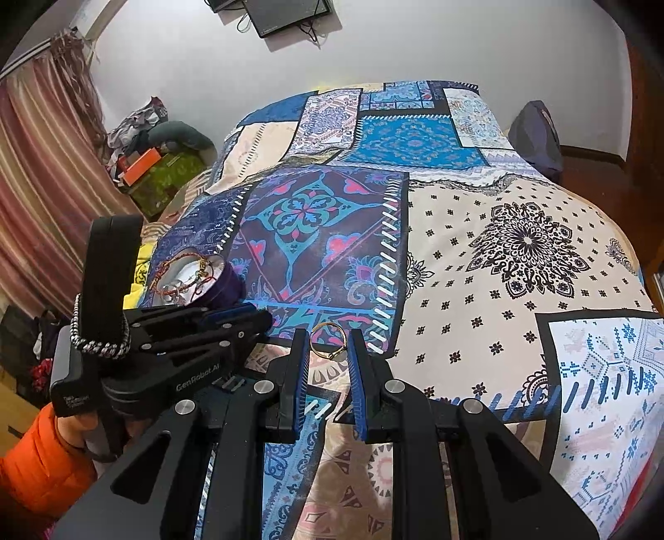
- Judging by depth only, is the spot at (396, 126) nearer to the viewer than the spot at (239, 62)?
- yep
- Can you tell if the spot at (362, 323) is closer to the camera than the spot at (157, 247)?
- yep
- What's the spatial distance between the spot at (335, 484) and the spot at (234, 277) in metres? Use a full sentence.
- The distance of the spot at (335, 484) from the spot at (234, 277) is about 0.203m.
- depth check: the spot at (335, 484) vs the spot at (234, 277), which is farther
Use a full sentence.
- Of the two, the spot at (335, 484) and the spot at (234, 277), the farther is the spot at (234, 277).
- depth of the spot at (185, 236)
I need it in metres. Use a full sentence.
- The camera is separated from the spot at (185, 236) by 0.347m.
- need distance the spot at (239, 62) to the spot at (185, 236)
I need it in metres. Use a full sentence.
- Measured point to point, the spot at (239, 62) and the spot at (185, 236) are 1.394m apart.
